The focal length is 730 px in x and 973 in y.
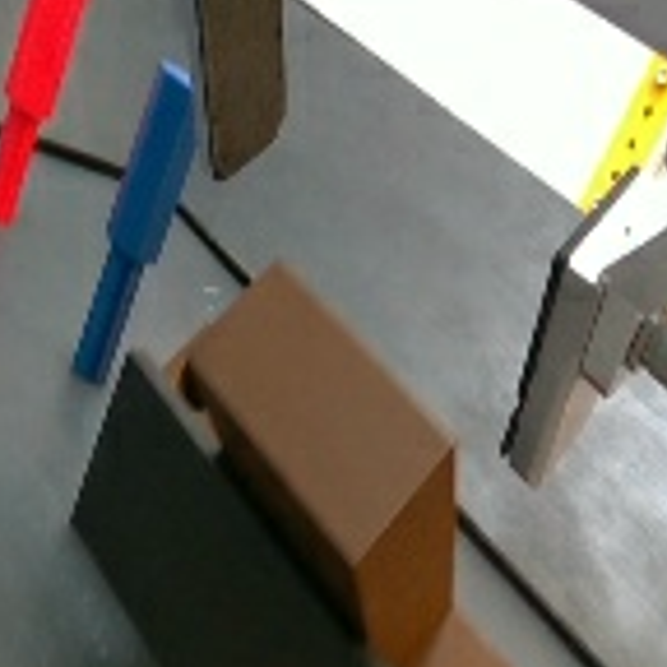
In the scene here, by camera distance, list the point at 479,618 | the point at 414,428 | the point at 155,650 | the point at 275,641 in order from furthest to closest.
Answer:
the point at 479,618, the point at 155,650, the point at 275,641, the point at 414,428

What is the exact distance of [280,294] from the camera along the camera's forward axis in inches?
7.03

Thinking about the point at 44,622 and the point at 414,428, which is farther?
the point at 44,622

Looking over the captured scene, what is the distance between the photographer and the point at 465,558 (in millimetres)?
378

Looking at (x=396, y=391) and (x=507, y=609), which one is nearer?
(x=396, y=391)

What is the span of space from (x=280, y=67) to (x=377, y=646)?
0.104m

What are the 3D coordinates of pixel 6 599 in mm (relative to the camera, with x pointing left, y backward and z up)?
(88, -189, -54)

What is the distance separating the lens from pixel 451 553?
0.607 feet

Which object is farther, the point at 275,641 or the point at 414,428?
the point at 275,641

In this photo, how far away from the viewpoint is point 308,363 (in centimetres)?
16.8

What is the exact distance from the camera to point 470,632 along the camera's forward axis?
204 millimetres

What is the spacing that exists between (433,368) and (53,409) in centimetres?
24.6

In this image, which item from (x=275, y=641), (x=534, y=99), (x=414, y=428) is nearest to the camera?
(x=414, y=428)

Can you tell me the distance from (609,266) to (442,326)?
0.366m

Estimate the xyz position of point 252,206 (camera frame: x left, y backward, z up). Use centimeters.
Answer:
(5.9, -53.7, 6.9)

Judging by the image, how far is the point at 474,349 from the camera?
1.489ft

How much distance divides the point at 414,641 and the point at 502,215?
34.7cm

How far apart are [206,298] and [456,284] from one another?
0.162 meters

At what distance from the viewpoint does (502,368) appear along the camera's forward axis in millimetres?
445

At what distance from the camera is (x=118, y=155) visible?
0.527 m

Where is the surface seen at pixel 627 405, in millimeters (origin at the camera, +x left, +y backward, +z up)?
(-172, -423, -32)

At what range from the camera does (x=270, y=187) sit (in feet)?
1.785

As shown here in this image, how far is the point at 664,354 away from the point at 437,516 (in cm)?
7.2
